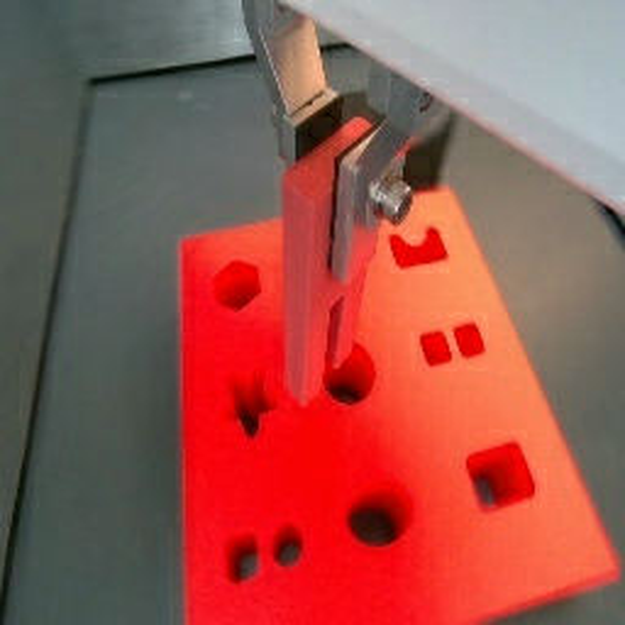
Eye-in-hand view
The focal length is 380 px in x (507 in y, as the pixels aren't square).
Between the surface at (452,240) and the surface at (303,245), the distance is 21.1 cm.
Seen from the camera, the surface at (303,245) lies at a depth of 12.9 cm.
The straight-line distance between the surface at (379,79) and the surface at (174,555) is 24.8 cm.
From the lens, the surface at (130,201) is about 39.2 cm away.
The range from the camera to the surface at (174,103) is 46.4 cm.
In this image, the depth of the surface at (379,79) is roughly 10.5 cm.
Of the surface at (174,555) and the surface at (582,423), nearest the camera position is the surface at (174,555).
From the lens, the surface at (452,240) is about 30.2 cm away.
